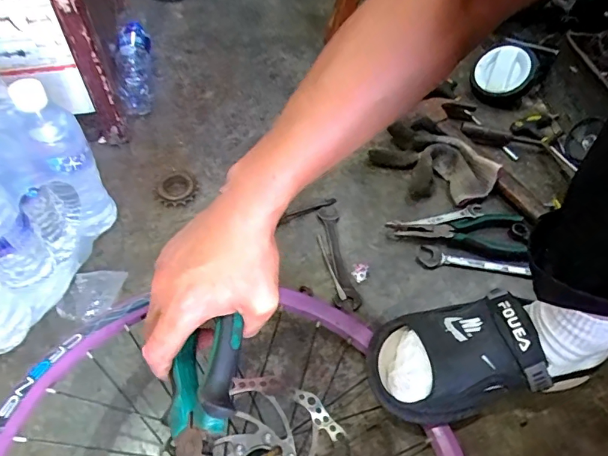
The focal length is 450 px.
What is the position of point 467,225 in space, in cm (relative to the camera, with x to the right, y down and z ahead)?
(22.9, -0.3, 63.2)

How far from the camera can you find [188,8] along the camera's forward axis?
95.3 centimetres

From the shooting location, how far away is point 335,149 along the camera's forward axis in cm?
34.4

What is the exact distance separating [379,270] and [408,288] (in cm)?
4.4

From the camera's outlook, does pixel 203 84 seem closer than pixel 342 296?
No

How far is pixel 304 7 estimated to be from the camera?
39.08 inches

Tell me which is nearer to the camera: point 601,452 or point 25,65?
point 601,452

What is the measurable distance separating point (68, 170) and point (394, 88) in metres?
0.37

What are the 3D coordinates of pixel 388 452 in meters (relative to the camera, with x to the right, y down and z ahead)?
(0.088, 0.232, 0.467)

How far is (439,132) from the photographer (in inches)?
28.68

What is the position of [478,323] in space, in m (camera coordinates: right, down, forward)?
(0.178, 0.097, 0.463)

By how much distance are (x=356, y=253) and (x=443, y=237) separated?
0.398ft

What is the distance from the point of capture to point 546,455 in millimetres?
466

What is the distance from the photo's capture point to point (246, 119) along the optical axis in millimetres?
749

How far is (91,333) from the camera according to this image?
416 millimetres

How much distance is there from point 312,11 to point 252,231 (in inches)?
32.52

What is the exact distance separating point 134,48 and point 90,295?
46.3 centimetres

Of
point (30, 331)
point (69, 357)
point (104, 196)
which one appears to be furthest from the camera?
point (104, 196)

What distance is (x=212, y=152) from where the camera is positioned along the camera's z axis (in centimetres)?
70.8

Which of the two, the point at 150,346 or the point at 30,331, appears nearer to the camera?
the point at 150,346

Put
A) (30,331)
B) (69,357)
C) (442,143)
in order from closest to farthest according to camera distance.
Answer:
1. (69,357)
2. (30,331)
3. (442,143)

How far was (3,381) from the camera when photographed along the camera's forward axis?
1.613 feet

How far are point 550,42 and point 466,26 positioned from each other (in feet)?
2.35
